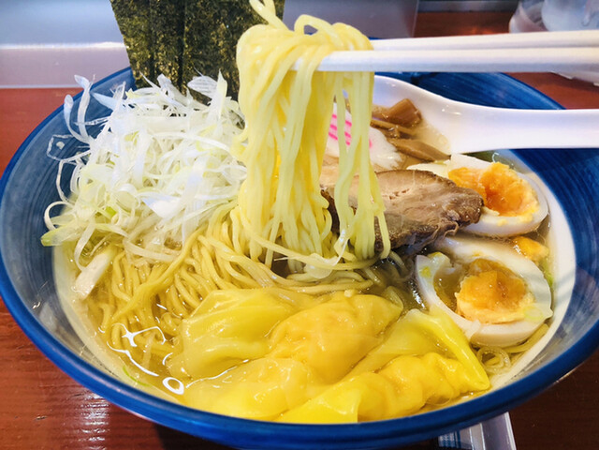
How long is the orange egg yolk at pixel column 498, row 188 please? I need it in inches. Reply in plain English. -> At full length, the orange egg yolk at pixel column 498, row 188 measures close to 1.5 inches.
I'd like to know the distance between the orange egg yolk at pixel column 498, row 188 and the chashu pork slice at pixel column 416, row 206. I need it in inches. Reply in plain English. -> The direct distance between the orange egg yolk at pixel column 498, row 188 and the chashu pork slice at pixel column 416, row 206 works out to 1.5 inches.
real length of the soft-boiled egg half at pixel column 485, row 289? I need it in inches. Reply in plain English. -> The object referred to as the soft-boiled egg half at pixel column 485, row 289 is roughly 2.0 inches long.
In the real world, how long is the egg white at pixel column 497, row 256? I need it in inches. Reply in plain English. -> Measured along its longest side, the egg white at pixel column 497, row 256 is about 2.0 inches.
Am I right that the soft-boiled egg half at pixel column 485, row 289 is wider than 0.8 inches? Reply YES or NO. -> YES
